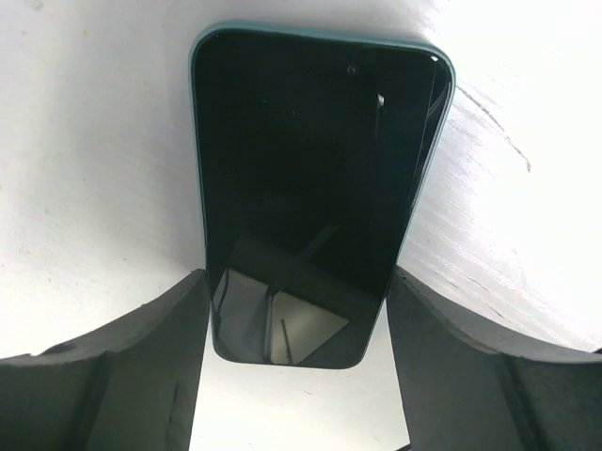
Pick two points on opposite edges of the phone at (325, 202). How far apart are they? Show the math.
Physical size ≈ 7.0 cm
Edge pixels: (202, 189), (411, 211)
Apparent size = sqrt((411 - 202)^2 + (211 - 189)^2) = 210 px
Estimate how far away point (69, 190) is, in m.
0.132
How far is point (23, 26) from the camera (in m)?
0.101
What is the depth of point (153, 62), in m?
0.105
